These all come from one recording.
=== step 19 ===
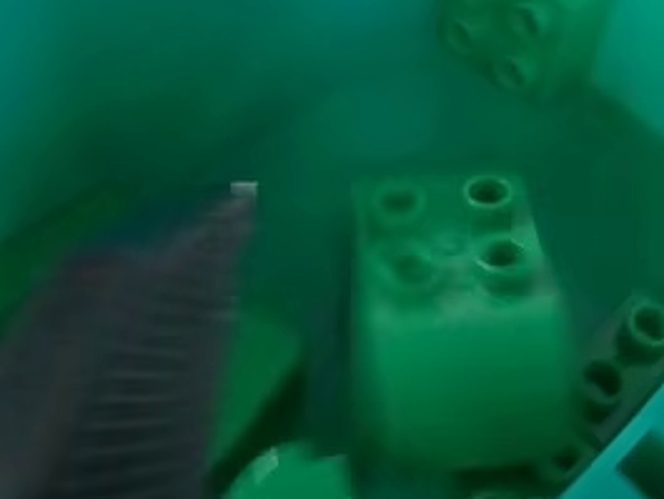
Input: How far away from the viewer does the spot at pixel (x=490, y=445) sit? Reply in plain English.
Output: The camera sees the spot at pixel (x=490, y=445) at a depth of 16.3cm.
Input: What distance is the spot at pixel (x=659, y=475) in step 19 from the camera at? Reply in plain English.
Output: The camera sees the spot at pixel (x=659, y=475) in step 19 at a depth of 10.9cm.
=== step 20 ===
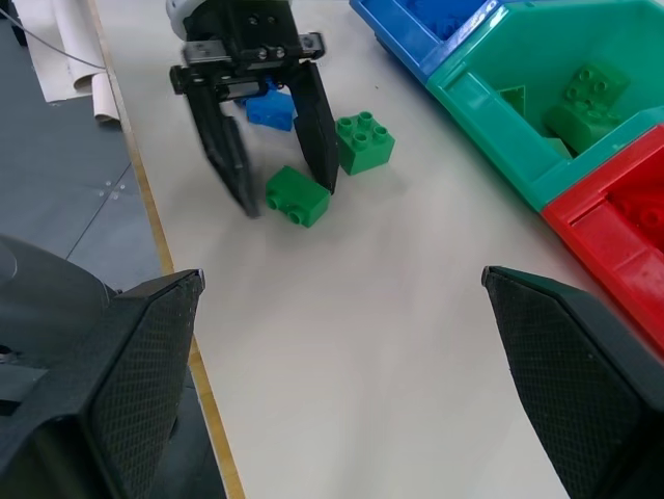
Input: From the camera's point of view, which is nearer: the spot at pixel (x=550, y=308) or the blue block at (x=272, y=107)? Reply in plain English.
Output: Of the blue block at (x=272, y=107) and the spot at pixel (x=550, y=308), the one nearer the lens is the spot at pixel (x=550, y=308).
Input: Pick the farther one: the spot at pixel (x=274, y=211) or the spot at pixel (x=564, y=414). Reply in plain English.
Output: When the spot at pixel (x=274, y=211) and the spot at pixel (x=564, y=414) are compared by camera distance, the farther is the spot at pixel (x=274, y=211).
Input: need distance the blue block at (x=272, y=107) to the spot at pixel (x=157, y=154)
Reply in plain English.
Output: The blue block at (x=272, y=107) and the spot at pixel (x=157, y=154) are 7.6cm apart.
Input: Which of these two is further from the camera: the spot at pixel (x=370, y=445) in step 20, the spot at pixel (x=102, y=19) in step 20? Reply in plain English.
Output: Between the spot at pixel (x=370, y=445) in step 20 and the spot at pixel (x=102, y=19) in step 20, the greater distance from the camera belongs to the spot at pixel (x=102, y=19) in step 20.
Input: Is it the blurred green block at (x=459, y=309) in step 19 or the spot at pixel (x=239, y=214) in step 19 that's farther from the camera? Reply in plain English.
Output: Of the blurred green block at (x=459, y=309) in step 19 and the spot at pixel (x=239, y=214) in step 19, the more remote from the camera is the blurred green block at (x=459, y=309) in step 19.
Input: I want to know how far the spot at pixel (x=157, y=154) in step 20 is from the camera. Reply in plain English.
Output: Relative to the camera, the spot at pixel (x=157, y=154) in step 20 sits at a depth of 24.9cm.
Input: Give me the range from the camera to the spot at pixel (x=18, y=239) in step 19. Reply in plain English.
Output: The camera depth at the spot at pixel (x=18, y=239) in step 19 is 17.2cm.
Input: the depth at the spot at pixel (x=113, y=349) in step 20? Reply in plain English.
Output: The spot at pixel (x=113, y=349) in step 20 sits 6.1cm from the camera.
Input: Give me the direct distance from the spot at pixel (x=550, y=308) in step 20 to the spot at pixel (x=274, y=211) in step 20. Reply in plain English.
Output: The spot at pixel (x=550, y=308) in step 20 and the spot at pixel (x=274, y=211) in step 20 are 18.2cm apart.
